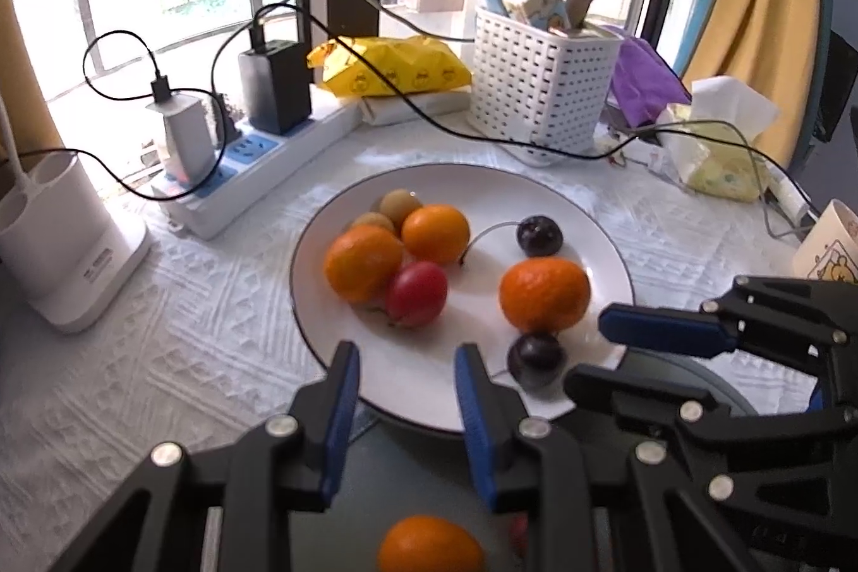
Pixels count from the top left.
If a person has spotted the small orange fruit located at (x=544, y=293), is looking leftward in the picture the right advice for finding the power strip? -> yes
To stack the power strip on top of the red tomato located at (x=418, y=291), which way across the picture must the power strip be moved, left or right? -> right
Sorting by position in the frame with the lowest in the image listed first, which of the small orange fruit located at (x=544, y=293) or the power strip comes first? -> the small orange fruit
